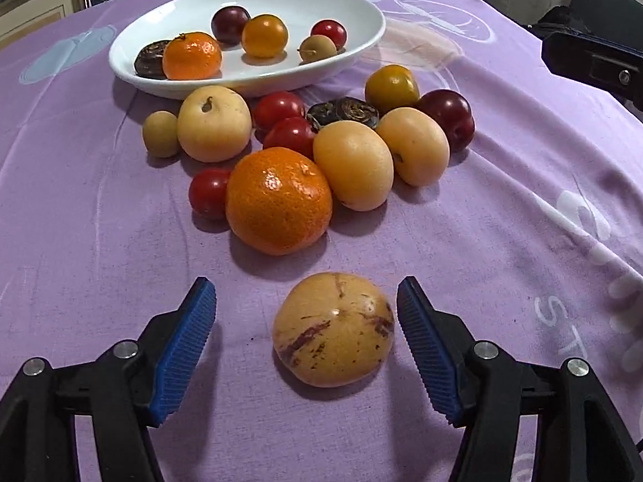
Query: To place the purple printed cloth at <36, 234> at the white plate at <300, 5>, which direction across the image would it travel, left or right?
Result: Right.
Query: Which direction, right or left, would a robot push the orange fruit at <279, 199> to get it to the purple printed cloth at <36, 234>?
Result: Left.
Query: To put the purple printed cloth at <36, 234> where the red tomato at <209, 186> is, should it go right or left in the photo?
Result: Right.
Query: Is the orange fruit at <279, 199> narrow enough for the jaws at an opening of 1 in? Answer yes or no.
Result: No.
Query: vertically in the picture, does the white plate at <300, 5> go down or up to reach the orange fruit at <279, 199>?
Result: Down.
